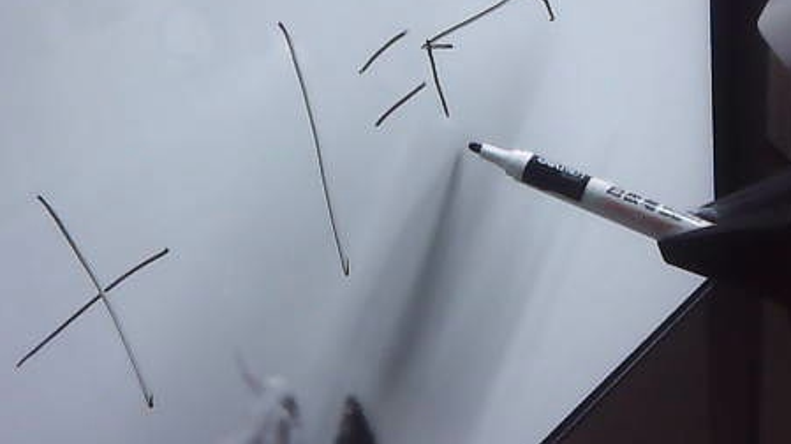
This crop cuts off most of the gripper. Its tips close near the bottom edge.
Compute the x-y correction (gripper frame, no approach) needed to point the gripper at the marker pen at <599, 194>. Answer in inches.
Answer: right 3.7 inches, down 4.6 inches
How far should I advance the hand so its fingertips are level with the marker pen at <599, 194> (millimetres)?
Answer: ~214 millimetres
